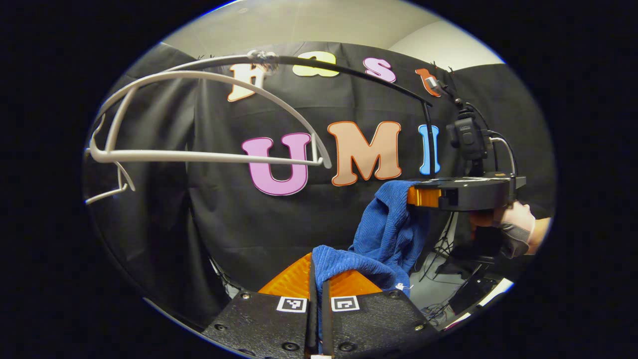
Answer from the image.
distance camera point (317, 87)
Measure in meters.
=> 0.609 meters.
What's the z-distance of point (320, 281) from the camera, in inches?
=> 3.6 inches.
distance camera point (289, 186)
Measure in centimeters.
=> 66.6 centimeters.
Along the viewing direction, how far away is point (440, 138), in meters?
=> 0.632 meters.
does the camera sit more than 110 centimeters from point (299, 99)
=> No.
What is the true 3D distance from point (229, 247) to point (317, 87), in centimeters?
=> 98.8 centimeters.
